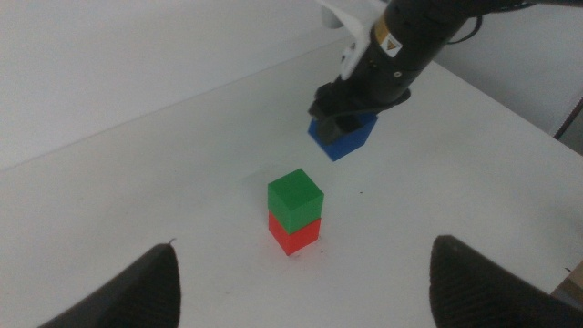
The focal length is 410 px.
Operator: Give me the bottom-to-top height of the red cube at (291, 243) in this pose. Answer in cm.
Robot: It's 4 centimeters tall.
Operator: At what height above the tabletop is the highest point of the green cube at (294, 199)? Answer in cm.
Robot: Its top is 10 centimeters up.
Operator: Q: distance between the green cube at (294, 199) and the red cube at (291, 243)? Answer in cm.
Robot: Around 7 centimeters.
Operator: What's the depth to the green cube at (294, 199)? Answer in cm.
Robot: The camera is 48 centimeters from the green cube at (294, 199).
